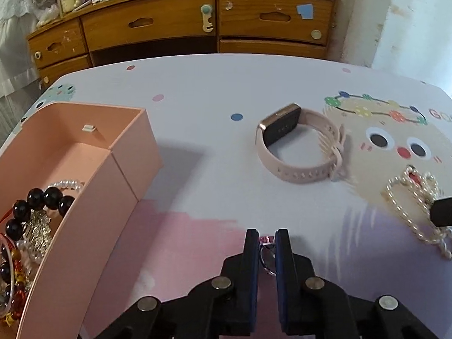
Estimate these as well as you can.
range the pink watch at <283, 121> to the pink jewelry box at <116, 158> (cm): 11
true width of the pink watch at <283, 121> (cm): 6
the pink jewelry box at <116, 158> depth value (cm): 11
